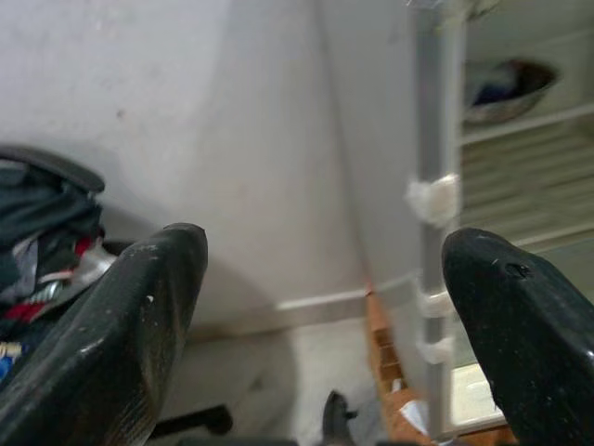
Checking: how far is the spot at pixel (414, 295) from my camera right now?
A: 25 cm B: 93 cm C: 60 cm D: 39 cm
D
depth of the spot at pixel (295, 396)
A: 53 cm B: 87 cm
B
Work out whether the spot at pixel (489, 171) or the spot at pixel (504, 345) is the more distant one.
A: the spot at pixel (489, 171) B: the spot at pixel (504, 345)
A
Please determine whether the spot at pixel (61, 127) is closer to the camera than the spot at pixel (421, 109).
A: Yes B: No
B
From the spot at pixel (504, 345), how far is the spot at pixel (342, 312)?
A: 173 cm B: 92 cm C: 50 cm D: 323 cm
B
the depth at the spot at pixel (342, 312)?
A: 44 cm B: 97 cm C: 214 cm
B
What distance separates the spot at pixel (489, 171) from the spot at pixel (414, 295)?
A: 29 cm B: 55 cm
A
